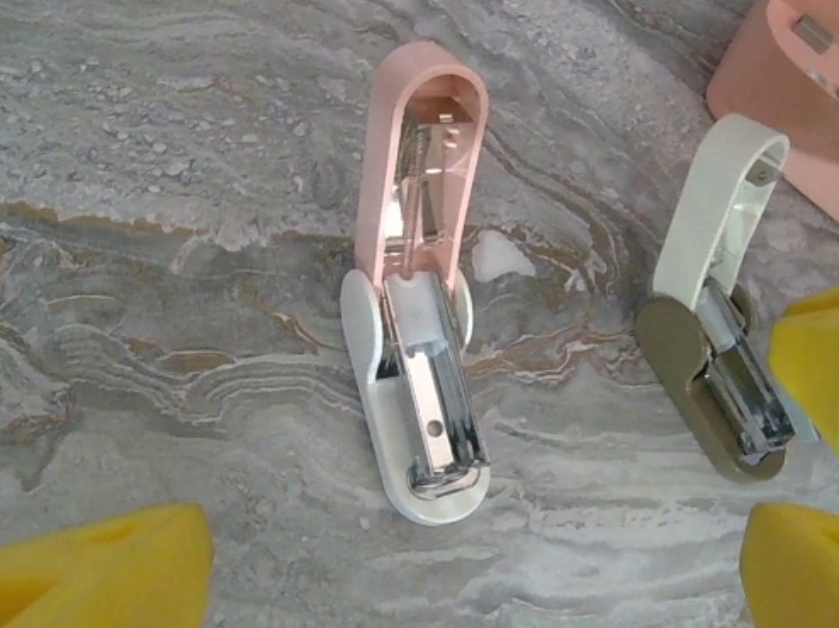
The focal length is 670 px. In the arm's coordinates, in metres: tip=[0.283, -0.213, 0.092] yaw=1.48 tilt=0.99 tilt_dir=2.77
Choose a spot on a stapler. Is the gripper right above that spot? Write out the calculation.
Stapler: at (408, 308)
Where the gripper would land: (350, 583)
Error right in the picture ≈ 0.004 m
Error up in the picture ≈ 0.063 m
Picture right, in the arm's axes = (cos(yaw), sin(yaw)) = (cos(1.48), sin(1.48)) = (0.091, 0.996)
Picture up, in the arm's axes = (-sin(yaw), cos(yaw)) = (-0.996, 0.091)
Move = error right * picture right + error up * picture up = 0.004 * (0.091, 0.996) + 0.063 * (-0.996, 0.091) = (-0.062, 0.010) m
New position = tip + move = (0.283, -0.213) + (-0.062, 0.010) = (0.221, -0.203) m
Length of the move = sqrt((-0.062)^2 + 0.010^2) = 0.063 m
Lined up (within 0.02 m)? 0.063 >= 0.02, so no
